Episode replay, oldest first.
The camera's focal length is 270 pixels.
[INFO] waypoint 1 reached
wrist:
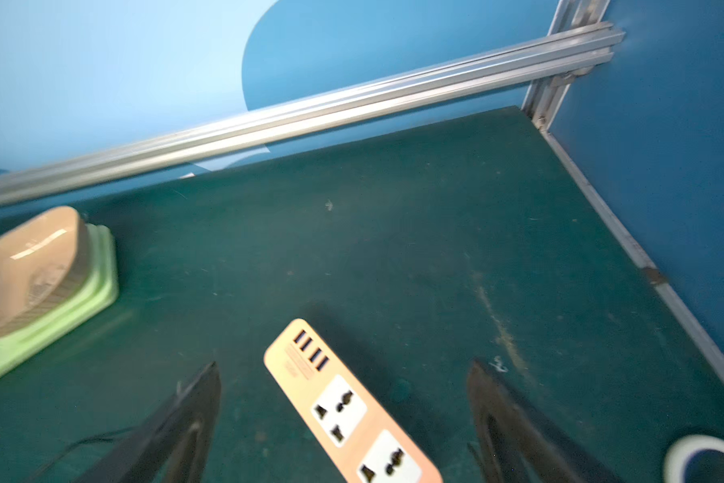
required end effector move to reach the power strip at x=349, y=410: 1 centimetre right, 13 centimetres down, 7 centimetres forward.
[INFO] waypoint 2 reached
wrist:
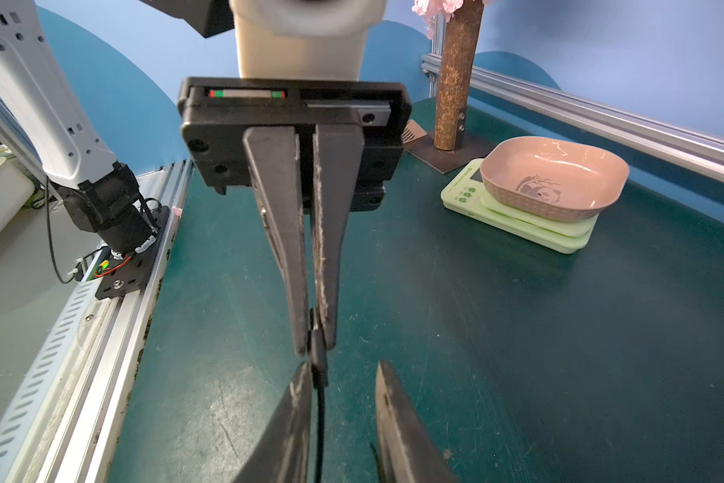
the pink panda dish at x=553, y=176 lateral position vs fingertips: 30 centimetres right.
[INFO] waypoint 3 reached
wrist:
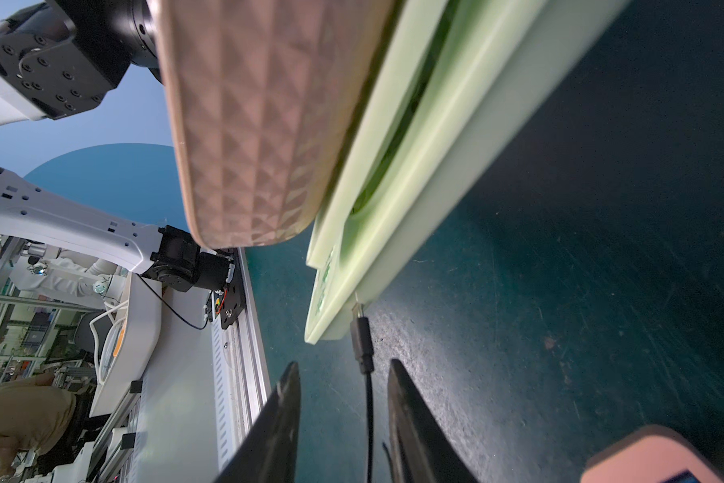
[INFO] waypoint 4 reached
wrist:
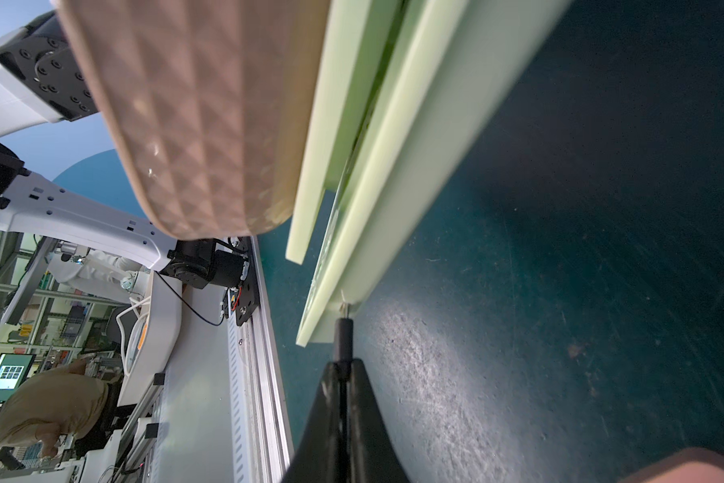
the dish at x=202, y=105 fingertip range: 9 centimetres.
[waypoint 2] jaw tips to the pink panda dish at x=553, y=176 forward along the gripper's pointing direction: 32 centimetres.
